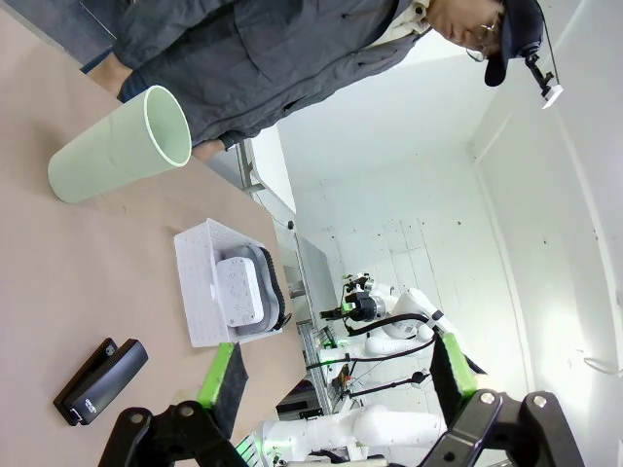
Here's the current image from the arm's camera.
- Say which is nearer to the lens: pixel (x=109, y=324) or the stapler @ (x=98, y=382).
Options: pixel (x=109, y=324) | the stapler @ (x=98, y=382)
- the stapler @ (x=98, y=382)
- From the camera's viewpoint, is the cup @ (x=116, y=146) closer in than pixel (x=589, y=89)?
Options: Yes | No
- Yes
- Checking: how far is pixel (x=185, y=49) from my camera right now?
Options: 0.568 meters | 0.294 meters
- 0.568 meters
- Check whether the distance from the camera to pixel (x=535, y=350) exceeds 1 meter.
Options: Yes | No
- Yes
